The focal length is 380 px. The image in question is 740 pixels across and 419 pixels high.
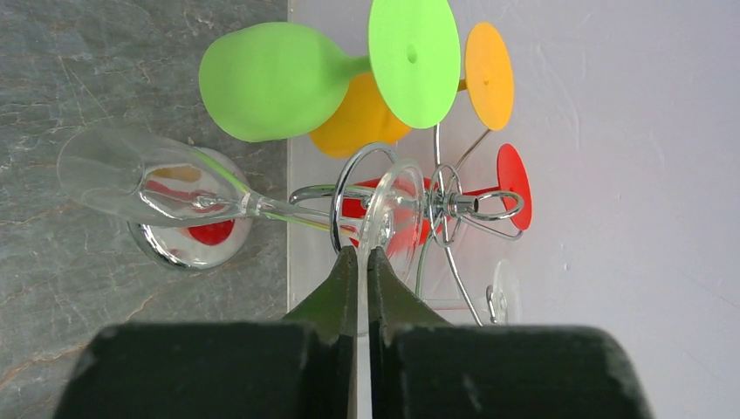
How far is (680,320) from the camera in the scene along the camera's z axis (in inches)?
12.84

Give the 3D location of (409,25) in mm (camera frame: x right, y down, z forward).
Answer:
(20, -88, 180)

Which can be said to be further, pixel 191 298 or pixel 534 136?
pixel 191 298

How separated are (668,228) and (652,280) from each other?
49mm

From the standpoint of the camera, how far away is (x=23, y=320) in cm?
32.0

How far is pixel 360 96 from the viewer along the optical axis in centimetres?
30.8

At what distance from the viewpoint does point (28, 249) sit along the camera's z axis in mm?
323

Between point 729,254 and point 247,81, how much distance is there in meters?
0.399

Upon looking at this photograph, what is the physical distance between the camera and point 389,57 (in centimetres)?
17.3

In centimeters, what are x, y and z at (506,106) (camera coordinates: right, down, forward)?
(10.5, -7.9, 28.5)

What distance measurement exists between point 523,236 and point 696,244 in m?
0.143

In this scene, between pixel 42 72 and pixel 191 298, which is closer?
pixel 42 72

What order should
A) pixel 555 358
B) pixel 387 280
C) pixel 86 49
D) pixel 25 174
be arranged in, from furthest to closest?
pixel 86 49 > pixel 25 174 > pixel 387 280 > pixel 555 358

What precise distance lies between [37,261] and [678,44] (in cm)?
59.6

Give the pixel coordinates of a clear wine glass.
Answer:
[131, 179]

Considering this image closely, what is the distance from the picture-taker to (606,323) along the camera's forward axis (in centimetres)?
35.9

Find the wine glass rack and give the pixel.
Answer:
[454, 205]

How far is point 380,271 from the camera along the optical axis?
11.2 centimetres

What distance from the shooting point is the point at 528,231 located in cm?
40.3
